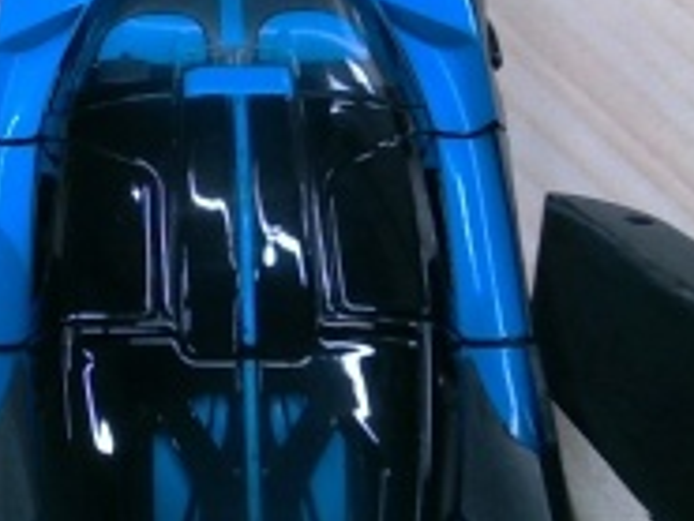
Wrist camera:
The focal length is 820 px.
**Which lies at the greater depth: the point at (136, 316) or the point at (635, 103)?**
The point at (635, 103)

**Estimate the camera's range to the point at (208, 515). Answer in millimetres.**
67 mm

**What's the depth of the point at (354, 282) in this frame in millimetres?**
74 mm

**From this vantage point, how far off is the point at (347, 155) in millimetres?**
77 mm

**Give me the depth of the point at (365, 76). Answer in millimetres.**
81 mm

